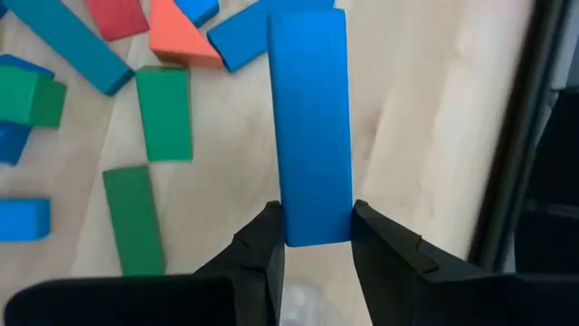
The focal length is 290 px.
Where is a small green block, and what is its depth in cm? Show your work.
Location: (33, 94)
Opposite edges: (25, 123), (34, 71)
Span in the image = √((34 − 25)² + (123 − 71)²) = 53 px
Actual span ≈ 2.9 cm
Depth = focal length × actual span ÷ span in the image = 290 × 2.9 ÷ 53 = 15.9 cm
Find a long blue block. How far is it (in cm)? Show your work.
Location: (47, 16)
Opposite edges: (56, 51), (82, 22)
Span in the image = √((82 − 56)² + (51 − 22)²) = 39 px
Actual span ≈ 2.3 cm
Depth = focal length × actual span ÷ span in the image = 290 × 2.3 ÷ 39 = 17.1 cm
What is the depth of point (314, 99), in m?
0.09
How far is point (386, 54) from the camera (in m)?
0.23
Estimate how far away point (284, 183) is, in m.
0.10
